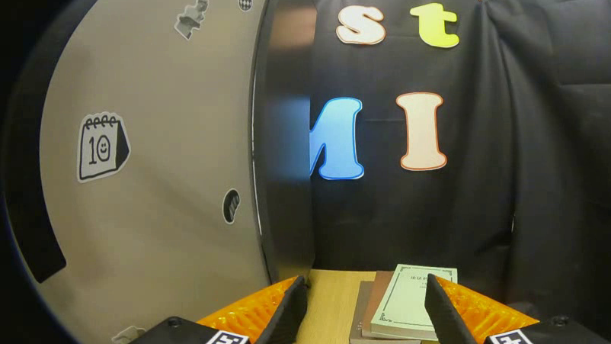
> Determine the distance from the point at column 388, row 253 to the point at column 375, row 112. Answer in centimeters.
They're about 59.3 cm apart.
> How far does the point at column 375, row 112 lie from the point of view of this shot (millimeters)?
The point at column 375, row 112 sits about 809 mm away.
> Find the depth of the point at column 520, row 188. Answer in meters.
Around 0.508 m.
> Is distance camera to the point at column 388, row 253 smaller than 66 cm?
no
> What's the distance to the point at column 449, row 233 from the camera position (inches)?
Looks like 29.3 in.
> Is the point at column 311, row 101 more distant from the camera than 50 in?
no
